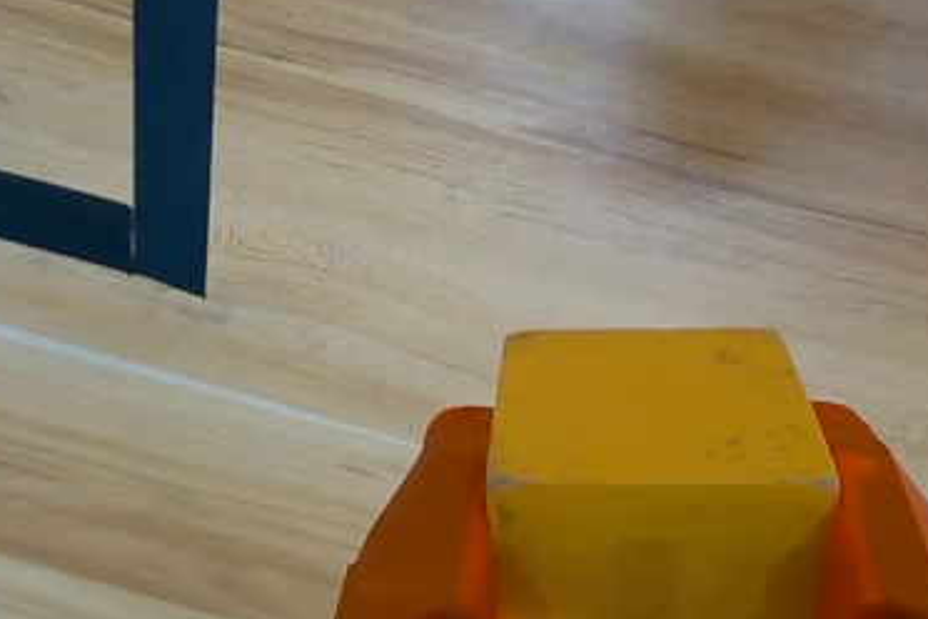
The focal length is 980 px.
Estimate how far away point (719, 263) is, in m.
0.235
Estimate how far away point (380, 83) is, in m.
0.223
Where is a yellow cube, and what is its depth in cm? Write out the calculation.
Location: (664, 482)
Edge pixels: (490, 504), (834, 504)
Apparent size = 834 - 490 = 344 px
True size ≈ 4.2 cm
Depth = focal length * true size / apparent size = 980 * 4.2 / 344 = 12.0 cm
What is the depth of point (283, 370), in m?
0.267
